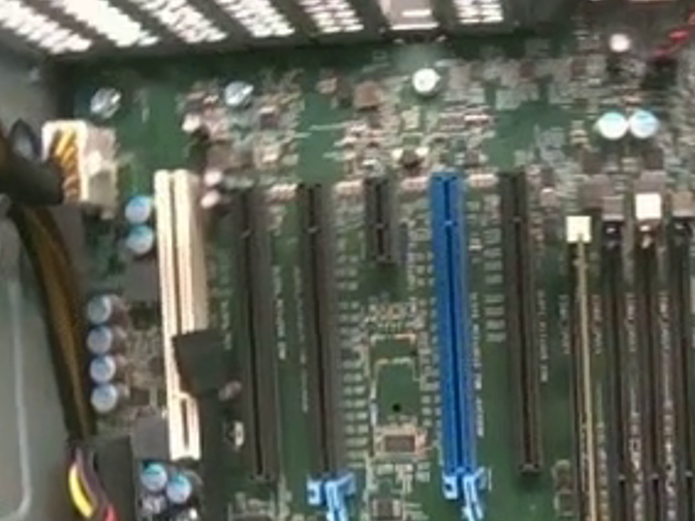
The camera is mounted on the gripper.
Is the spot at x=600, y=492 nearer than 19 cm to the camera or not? No.
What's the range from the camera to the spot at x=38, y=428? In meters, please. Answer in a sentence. The spot at x=38, y=428 lies at roughly 0.30 m from the camera.
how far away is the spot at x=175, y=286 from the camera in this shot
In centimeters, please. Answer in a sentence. The z-distance from the camera to the spot at x=175, y=286 is 30 cm.
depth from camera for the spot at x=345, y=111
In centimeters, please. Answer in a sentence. The spot at x=345, y=111 sits 31 cm from the camera.
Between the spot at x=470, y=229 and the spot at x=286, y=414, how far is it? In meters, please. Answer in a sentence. In the real scene, the spot at x=286, y=414 and the spot at x=470, y=229 are separated by 0.08 m, point to point.
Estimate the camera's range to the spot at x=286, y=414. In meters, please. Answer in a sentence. The range from the camera to the spot at x=286, y=414 is 0.31 m.
